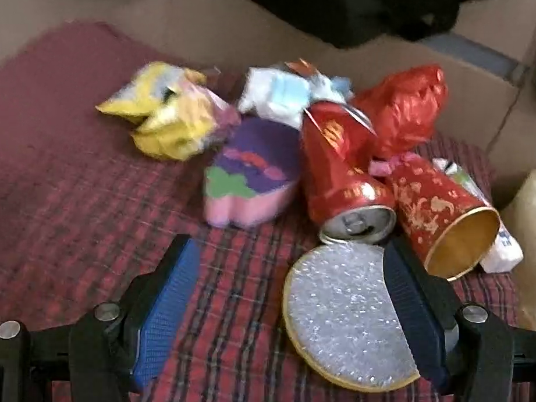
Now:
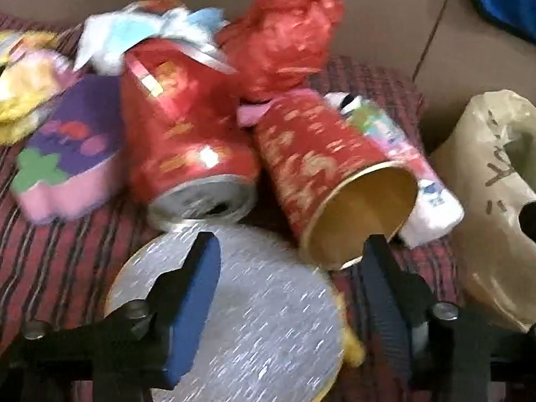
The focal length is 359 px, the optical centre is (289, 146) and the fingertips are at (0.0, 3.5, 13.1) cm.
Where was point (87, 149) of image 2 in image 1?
[269, 174]
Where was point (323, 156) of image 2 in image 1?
[444, 200]
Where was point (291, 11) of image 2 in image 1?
[414, 93]
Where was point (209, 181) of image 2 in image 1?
[369, 209]
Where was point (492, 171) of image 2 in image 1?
out of view
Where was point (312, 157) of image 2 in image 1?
[437, 200]
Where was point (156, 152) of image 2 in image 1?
[335, 185]
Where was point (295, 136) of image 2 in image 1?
[422, 185]
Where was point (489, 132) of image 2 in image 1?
out of view
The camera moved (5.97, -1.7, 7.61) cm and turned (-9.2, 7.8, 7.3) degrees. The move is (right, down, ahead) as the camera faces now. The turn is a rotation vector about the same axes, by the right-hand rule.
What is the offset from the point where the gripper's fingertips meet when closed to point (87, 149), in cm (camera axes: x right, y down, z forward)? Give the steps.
Same point in image 1: (269, 174)
Lens distortion: too large to triangulate
Depth ≈ 17.1 cm
Right of the camera ≈ -10.9 cm
Down from the camera ≈ 0.1 cm
Offset = (right, down, depth) − fingertips = (-10.9, 0.1, 17.1) − (0.0, 3.5, 13.1) = (-10.9, -3.4, 4.0) cm
If I closed now, would that point be between the fingertips? no
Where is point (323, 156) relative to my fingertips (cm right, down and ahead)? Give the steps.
Same point in image 1: (444, 200)
Lens distortion: too large to triangulate
Depth ≈ 16.2 cm
Right of the camera = (x − centre x) × depth ÷ focal length = (323 − 289) × 16.2 ÷ 359 = 1.5 cm
Down from the camera = (y − centre y) × depth ÷ focal length = (156 − 146) × 16.2 ÷ 359 = 0.5 cm
Offset = (right, down, depth) − fingertips = (1.5, 0.5, 16.2) − (0.0, 3.5, 13.1) = (1.5, -3.0, 3.1) cm
If I closed now, would that point be between the fingertips? no
